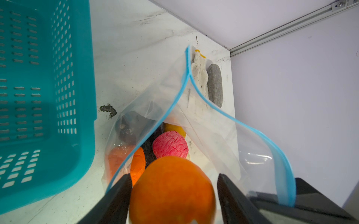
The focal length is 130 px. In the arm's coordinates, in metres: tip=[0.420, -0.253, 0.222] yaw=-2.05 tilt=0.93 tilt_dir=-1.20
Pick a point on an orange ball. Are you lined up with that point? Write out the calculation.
Orange ball: pixel (173, 190)
Going straight down, the gripper lands at: (175, 183)
Error right in the image ≈ -0.015 m
Error up in the image ≈ 0.003 m
Image right, in the arm's axes = (cos(yaw), sin(yaw)) = (cos(-2.05), sin(-2.05)) = (-0.461, -0.887)
Image up, in the arm's axes = (-sin(yaw), cos(yaw)) = (0.887, -0.461)
Move = error right × image right + error up × image up = -0.015 × (-0.461, -0.887) + 0.003 × (0.887, -0.461) = (0.010, 0.012) m
Goal = tip + move = (0.420, -0.253) + (0.010, 0.012) = (0.430, -0.241) m
Length of the move = √(0.010² + 0.012²) = 0.016 m
Lined up (within 0.02 m)? 0.016 < 0.02, so yes
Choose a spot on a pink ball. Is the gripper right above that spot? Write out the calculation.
Pink ball: pixel (170, 144)
Going straight down, the gripper lands at: (175, 183)
Error right in the image ≈ 0.086 m (as if seen from straight overhead; perspective puts the point's pixel left of the landing spot)
Error up in the image ≈ 0.017 m
Image right, in the arm's axes = (cos(yaw), sin(yaw)) = (cos(-2.05), sin(-2.05)) = (-0.461, -0.887)
Image up, in the arm's axes = (-sin(yaw), cos(yaw)) = (0.887, -0.461)
Move = error right × image right + error up × image up = 0.086 × (-0.461, -0.887) + 0.017 × (0.887, -0.461) = (-0.025, -0.084) m
Goal = tip + move = (0.420, -0.253) + (-0.025, -0.084) = (0.395, -0.337) m
Length of the move = √((-0.025)² + (-0.084)²) = 0.088 m
Lined up (within 0.02 m)? 0.088 ≥ 0.02, so no
